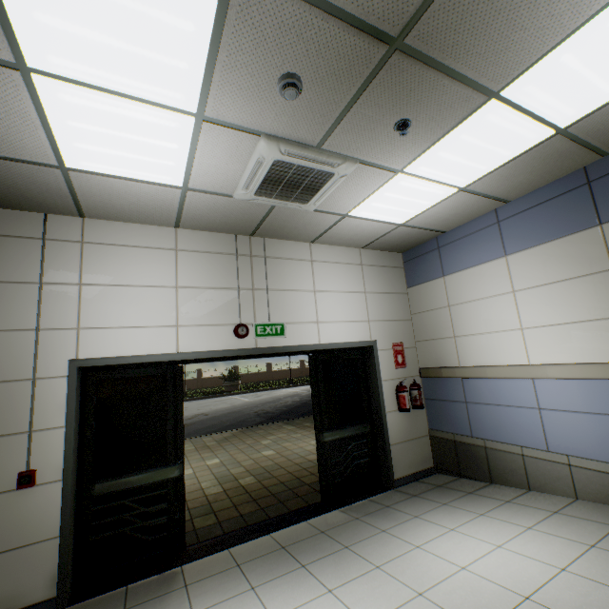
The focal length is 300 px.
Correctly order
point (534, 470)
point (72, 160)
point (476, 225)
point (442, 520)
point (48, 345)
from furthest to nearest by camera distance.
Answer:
point (476, 225)
point (534, 470)
point (442, 520)
point (48, 345)
point (72, 160)

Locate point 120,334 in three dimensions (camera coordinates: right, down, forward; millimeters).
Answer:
(-2106, 343, 3482)

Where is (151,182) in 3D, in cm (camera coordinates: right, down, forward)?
(-151, -121, 301)

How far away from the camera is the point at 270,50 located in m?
1.83

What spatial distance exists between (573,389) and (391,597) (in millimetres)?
2967

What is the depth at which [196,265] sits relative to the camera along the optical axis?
4027 mm

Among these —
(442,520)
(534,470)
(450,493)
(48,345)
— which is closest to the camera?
(48,345)

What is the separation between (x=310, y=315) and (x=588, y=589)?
3.64m

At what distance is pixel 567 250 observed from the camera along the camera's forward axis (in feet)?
11.6

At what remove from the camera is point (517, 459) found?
13.1 feet

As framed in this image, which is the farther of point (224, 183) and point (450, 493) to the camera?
point (450, 493)

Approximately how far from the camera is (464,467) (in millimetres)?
4652

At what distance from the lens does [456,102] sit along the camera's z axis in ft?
7.70

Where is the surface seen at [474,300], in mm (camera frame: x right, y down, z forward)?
(2538, -64, 4551)

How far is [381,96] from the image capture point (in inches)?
87.8

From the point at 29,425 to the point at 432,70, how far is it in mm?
4606

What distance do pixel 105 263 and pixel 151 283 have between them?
1.76 ft

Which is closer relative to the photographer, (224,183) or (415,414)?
(224,183)

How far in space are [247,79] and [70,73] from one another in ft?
3.51

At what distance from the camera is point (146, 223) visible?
3.78 metres

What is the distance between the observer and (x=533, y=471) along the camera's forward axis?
3.83 meters

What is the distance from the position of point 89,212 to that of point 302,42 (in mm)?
2946
